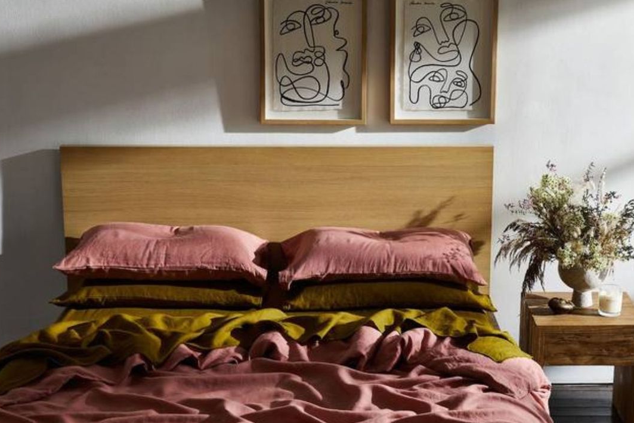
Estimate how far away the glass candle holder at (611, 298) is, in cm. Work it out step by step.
Edges: (609, 283), (609, 316)
True span ≈ 11.8 cm
Apparent span = 316 - 283 = 33 px
Focal length ≈ 980 px
Depth = focal length · true span / apparent span = 980 · 11.8 / 33 = 350.4 cm
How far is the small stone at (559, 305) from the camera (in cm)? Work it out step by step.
Edges: (547, 304), (575, 307)
True span ≈ 10.0 cm
Apparent span = √((575 - 547)² + (307 - 304)²) = 28 px
Depth = focal length · true span / apparent span = 980 · 10.0 / 28 = 350.0 cm
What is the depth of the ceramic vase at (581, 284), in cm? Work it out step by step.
Edges: (558, 275), (606, 275)
True span ≈ 17.1 cm
Apparent span = 606 - 558 = 48 px
Depth = focal length · true span / apparent span = 980 · 17.1 / 48 = 349.1 cm
